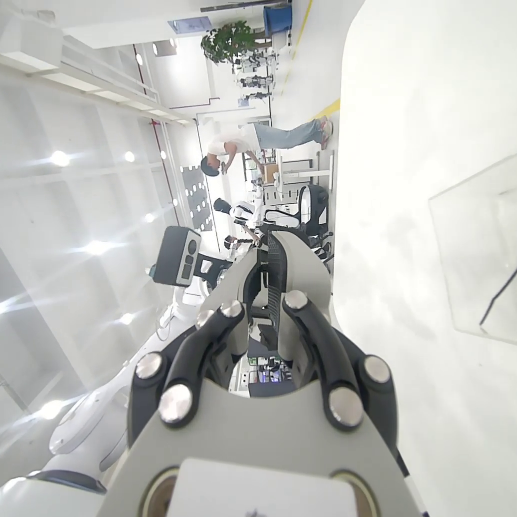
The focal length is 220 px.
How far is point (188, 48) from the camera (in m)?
5.217
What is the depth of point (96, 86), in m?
3.774
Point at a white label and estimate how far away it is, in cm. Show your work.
Location: (214, 493)
Edges: (173, 493), (353, 493)
Size in the image = 353 − 173 = 180 px
True size ≈ 3.5 cm
Depth = focal length × true size / size in the image = 220 × 3.5 / 180 = 4.3 cm
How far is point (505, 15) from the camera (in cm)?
13.5
